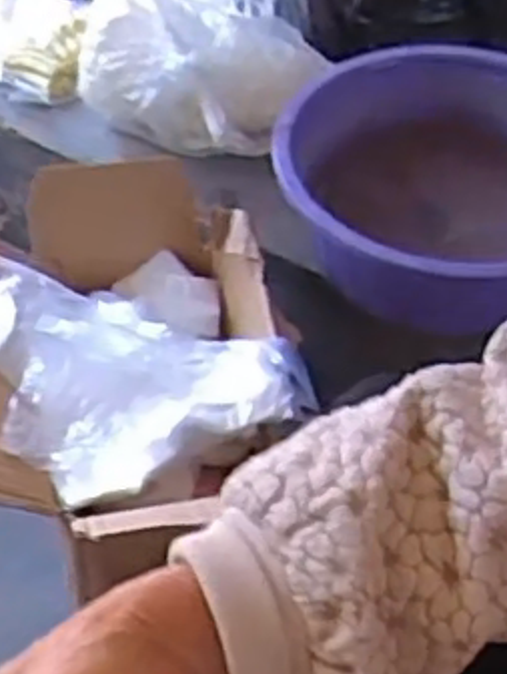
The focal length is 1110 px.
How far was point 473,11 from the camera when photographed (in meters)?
1.193

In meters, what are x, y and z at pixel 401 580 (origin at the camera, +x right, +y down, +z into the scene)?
(0.056, 0.092, 0.418)

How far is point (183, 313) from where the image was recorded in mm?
973

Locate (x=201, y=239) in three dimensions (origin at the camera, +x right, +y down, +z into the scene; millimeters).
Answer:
(-48, -89, 1028)

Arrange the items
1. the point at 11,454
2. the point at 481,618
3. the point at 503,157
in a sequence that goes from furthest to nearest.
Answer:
the point at 503,157 > the point at 11,454 > the point at 481,618

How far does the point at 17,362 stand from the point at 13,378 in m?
0.014

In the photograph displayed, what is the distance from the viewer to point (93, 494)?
2.561ft

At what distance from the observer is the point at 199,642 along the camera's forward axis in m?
0.409

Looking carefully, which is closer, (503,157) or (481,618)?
(481,618)

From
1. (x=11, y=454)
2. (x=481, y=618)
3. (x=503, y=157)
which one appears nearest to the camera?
(x=481, y=618)

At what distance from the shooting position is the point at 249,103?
107.6 centimetres

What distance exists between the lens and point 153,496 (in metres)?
0.809

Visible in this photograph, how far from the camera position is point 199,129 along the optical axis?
1.124 metres

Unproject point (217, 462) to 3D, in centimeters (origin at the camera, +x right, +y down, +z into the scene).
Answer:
(-2.9, 9.9, 87.5)

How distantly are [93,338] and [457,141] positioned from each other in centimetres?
42.4

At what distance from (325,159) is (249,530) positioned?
681mm

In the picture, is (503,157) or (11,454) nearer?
(11,454)

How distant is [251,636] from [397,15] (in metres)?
0.885

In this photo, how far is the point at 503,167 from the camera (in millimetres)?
1081

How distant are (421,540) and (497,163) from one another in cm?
72.3

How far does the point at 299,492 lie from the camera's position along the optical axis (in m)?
0.412

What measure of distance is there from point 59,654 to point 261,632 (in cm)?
8.0
